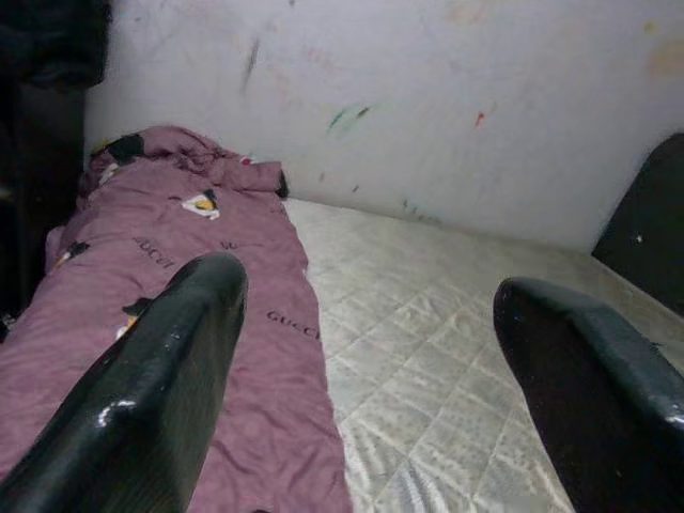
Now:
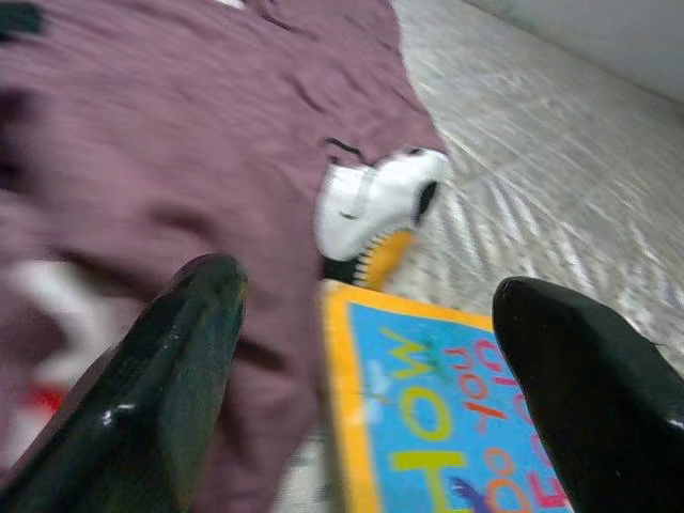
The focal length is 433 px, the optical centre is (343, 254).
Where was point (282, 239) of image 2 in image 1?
out of view
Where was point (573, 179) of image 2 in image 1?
[481, 423]
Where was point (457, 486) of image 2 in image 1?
out of view
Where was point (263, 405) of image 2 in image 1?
out of view
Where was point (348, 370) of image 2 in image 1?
out of view
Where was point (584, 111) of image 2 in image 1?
[487, 314]
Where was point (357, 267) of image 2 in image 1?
out of view
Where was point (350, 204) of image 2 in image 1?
out of view
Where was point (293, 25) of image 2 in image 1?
hidden
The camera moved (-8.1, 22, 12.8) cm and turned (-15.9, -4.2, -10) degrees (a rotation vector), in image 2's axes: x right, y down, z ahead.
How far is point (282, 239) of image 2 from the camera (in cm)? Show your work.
Same point in image 1: out of view, so can't triangulate
Depth ≈ 16.4 cm
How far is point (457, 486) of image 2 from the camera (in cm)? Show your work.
Same point in image 1: out of view, so can't triangulate
Depth ≈ 20.8 cm
